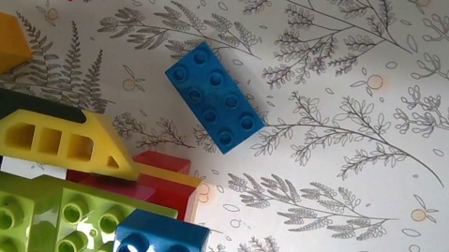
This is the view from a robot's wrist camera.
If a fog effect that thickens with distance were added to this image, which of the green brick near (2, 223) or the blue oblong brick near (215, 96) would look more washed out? the blue oblong brick
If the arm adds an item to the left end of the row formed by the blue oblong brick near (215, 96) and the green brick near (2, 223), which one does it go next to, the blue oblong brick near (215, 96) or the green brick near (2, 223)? the green brick
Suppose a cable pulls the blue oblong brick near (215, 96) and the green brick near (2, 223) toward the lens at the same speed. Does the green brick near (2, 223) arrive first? yes
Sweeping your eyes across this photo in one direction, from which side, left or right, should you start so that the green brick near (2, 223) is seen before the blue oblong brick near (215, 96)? left
